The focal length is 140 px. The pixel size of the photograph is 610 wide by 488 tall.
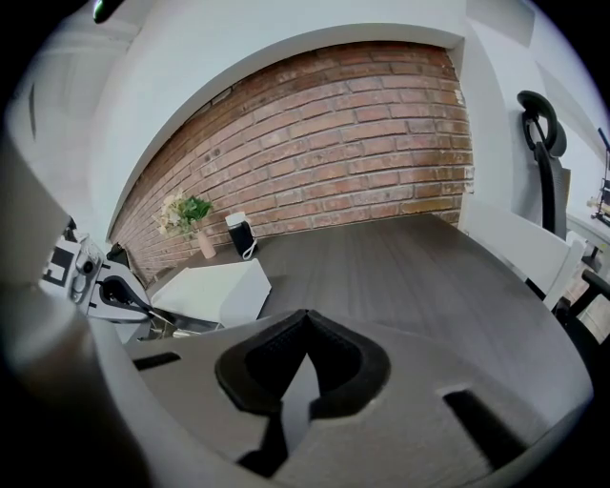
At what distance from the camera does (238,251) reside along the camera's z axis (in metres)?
0.511

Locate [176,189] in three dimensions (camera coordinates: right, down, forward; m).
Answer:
(-0.775, -0.299, 0.662)

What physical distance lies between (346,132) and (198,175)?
71.2 centimetres

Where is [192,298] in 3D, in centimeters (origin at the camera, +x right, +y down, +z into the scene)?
(-19.9, 10.5, 20.1)

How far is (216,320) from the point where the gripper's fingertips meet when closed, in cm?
13.7

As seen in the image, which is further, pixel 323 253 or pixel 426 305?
pixel 323 253

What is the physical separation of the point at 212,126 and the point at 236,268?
2.210ft

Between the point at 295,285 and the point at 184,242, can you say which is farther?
the point at 184,242

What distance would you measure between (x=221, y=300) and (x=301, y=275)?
0.187 m

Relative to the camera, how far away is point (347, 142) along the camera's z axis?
1.415 ft

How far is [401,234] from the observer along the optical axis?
0.375m

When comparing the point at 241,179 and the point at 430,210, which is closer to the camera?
the point at 430,210

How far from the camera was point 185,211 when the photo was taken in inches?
18.78

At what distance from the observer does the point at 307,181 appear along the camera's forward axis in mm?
519

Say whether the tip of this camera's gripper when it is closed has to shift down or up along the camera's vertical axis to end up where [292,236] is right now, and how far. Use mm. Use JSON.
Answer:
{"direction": "up", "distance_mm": 62}

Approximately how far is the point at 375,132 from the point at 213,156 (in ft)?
2.219

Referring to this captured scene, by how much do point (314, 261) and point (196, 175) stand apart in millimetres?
737

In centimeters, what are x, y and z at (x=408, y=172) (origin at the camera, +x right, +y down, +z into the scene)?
(36.5, -23.9, 42.2)

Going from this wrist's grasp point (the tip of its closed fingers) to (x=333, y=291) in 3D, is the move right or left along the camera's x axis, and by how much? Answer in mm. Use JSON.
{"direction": "right", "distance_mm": 58}

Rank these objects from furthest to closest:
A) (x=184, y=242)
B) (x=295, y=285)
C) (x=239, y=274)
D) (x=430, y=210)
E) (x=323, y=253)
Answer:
(x=184, y=242) > (x=430, y=210) > (x=323, y=253) > (x=295, y=285) > (x=239, y=274)

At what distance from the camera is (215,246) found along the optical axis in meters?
0.742

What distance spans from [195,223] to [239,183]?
26.5 centimetres

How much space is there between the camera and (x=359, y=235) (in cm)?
43.9

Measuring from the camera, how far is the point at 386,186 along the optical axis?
1.520ft

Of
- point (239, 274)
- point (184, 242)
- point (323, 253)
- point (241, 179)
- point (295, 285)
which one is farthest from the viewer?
point (184, 242)

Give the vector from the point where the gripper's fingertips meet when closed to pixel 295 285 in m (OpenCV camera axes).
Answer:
(-0.015, 0.048, 0.197)

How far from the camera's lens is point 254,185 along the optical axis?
568 mm
